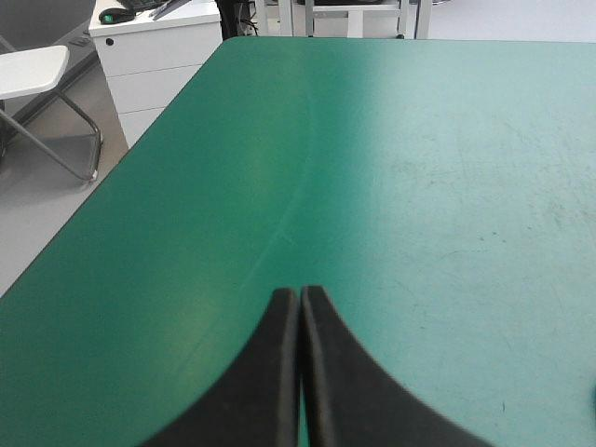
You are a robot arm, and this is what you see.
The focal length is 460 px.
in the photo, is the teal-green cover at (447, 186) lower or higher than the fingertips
higher

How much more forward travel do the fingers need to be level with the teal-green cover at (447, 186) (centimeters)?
31 centimeters

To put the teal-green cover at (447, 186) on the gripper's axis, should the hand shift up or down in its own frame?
down

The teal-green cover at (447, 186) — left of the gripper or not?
no

